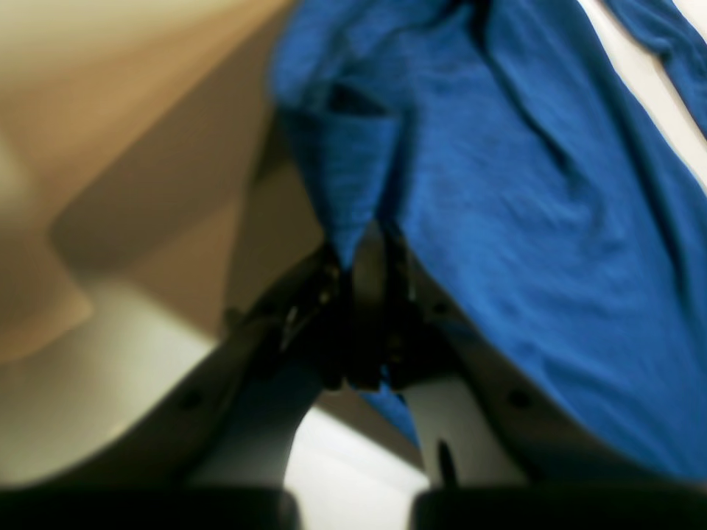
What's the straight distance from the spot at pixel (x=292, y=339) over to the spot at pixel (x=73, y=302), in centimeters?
The spot at pixel (x=292, y=339) and the spot at pixel (x=73, y=302) are 9.1 cm apart.

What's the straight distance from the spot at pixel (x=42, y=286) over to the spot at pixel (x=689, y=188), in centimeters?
The spot at pixel (x=42, y=286) and the spot at pixel (x=689, y=188) are 42.2 cm apart.

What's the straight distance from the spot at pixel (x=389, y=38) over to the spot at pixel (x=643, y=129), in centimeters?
The spot at pixel (x=389, y=38) and the spot at pixel (x=643, y=129) are 21.2 cm apart.

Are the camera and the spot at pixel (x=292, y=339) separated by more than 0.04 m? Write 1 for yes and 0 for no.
1

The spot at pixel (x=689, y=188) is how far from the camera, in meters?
From the viewpoint of this photo, the spot at pixel (x=689, y=188) is 0.317 m away.

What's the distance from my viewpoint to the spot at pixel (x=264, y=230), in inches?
Relative to the camera, the spot at pixel (x=264, y=230) sits at a depth of 6.4 in.

